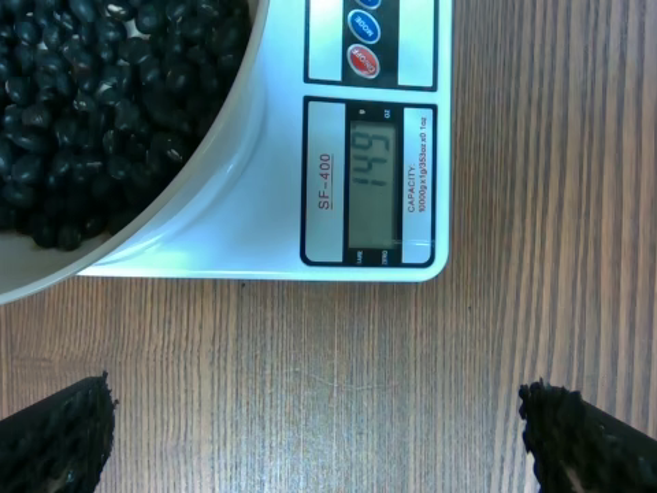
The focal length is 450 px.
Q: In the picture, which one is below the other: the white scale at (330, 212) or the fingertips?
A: The fingertips.
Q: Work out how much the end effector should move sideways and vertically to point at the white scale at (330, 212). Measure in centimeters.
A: Right by 0.1cm, then up by 0.6cm.
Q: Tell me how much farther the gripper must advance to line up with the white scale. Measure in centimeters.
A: About 9.6cm.
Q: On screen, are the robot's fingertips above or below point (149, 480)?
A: Above.
